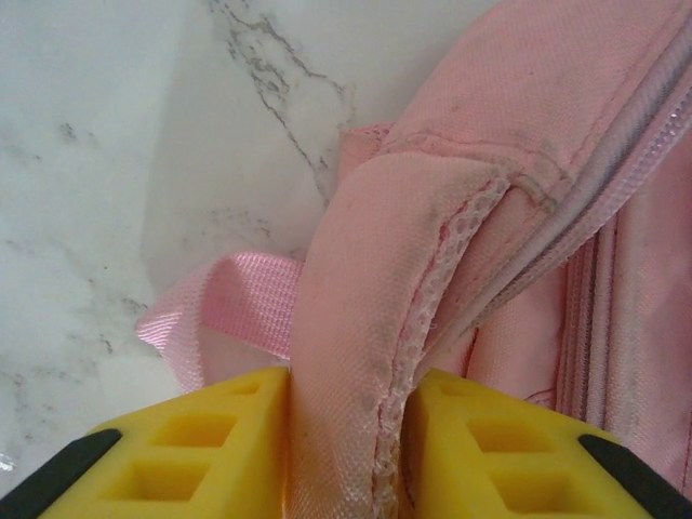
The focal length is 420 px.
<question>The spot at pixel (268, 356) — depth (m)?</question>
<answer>0.110 metres</answer>
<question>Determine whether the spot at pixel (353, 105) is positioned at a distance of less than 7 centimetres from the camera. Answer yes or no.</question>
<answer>no</answer>
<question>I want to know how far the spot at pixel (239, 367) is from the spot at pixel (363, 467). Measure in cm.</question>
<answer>5.1 centimetres</answer>
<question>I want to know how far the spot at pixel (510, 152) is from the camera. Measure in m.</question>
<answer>0.070 metres</answer>
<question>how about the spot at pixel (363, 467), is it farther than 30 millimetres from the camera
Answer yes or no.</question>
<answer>yes</answer>
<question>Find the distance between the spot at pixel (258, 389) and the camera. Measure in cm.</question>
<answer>7.9 centimetres</answer>
